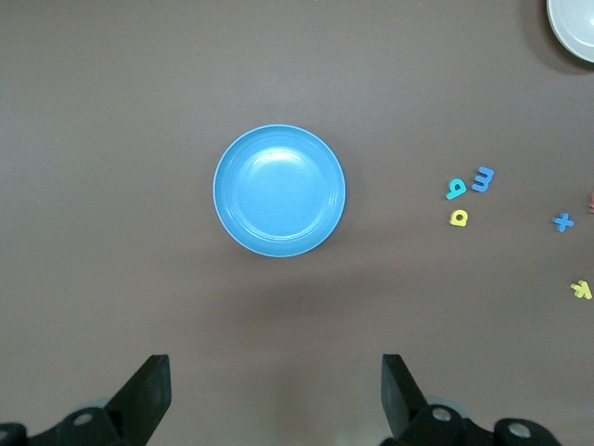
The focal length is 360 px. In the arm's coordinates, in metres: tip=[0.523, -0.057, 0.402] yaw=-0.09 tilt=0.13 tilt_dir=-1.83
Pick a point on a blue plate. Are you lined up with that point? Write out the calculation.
Blue plate: at (278, 191)
Where the gripper would land: (298, 212)
Offset right in the picture ≈ -0.029 m
Offset up in the picture ≈ 0.032 m
Picture right, in the arm's axes = (cos(yaw), sin(yaw)) = (cos(-0.09), sin(-0.09)) = (0.996, -0.090)
Picture up, in the arm's axes = (-sin(yaw), cos(yaw)) = (0.090, 0.996)
Move = offset right * picture right + offset up * picture up = -0.029 * (0.996, -0.090) + 0.032 * (0.090, 0.996) = (-0.026, 0.034) m
New position = tip + move = (0.523, -0.057) + (-0.026, 0.034) = (0.497, -0.023) m
Distance to move = sqrt((-0.026)^2 + 0.034^2) = 0.043 m
Lined up (within 0.02 m)? 0.043 >= 0.02, so no
